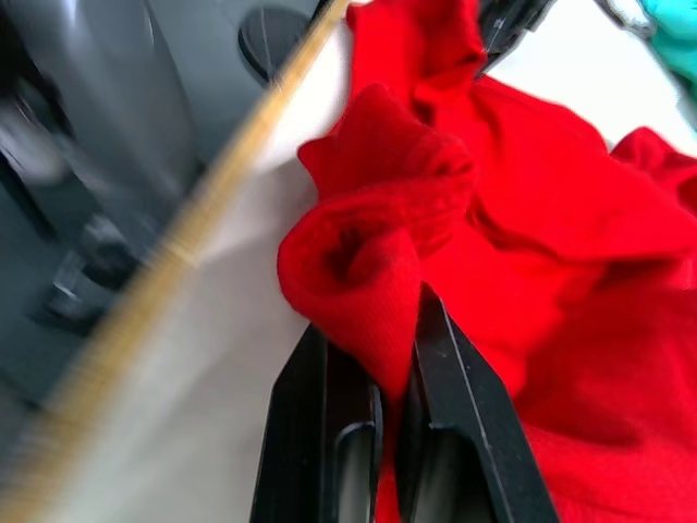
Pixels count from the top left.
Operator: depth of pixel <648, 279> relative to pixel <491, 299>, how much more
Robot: About 3.1 centimeters.
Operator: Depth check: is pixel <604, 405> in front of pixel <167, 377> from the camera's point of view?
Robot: No.
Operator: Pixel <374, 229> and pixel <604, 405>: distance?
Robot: About 9.8 centimeters.
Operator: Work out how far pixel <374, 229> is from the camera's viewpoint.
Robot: About 6.7 centimeters.
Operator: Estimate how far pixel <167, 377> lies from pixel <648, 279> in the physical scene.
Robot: About 18.7 centimeters.
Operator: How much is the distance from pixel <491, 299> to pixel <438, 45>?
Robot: About 11.6 centimeters.
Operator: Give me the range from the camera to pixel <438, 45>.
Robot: About 18.7 centimeters.
